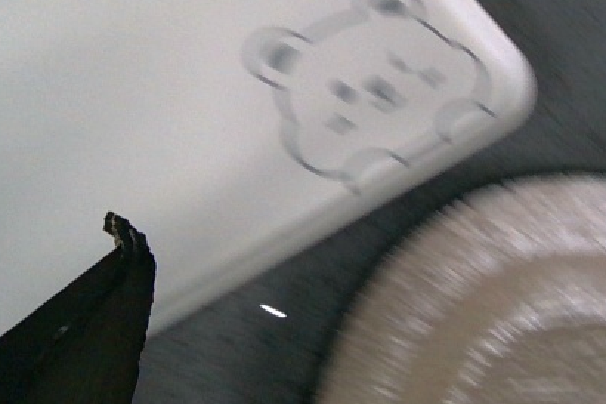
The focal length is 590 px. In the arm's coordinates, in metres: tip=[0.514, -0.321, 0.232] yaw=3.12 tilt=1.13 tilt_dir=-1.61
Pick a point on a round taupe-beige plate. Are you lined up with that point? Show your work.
Round taupe-beige plate: pixel (497, 349)
Where the gripper would land if it went straight down: (345, 386)
Error right in the picture ≈ 0.060 m
Error up in the picture ≈ 0.017 m
Picture right, in the arm's axes = (cos(yaw), sin(yaw)) = (cos(3.12), sin(3.12)) = (-1.000, 0.022)
Picture up, in the arm's axes = (-sin(yaw), cos(yaw)) = (-0.022, -1.000)
Move = error right × picture right + error up × picture up = 0.060 × (-1.000, 0.022) + 0.017 × (-0.022, -1.000) = (-0.060, -0.016) m
Goal = tip + move = (0.514, -0.321) + (-0.060, -0.016) = (0.454, -0.337) m
Length of the move = √((-0.060)² + (-0.016)²) = 0.062 m
Lined up (within 0.02 m)? 0.062 ≥ 0.02, so no
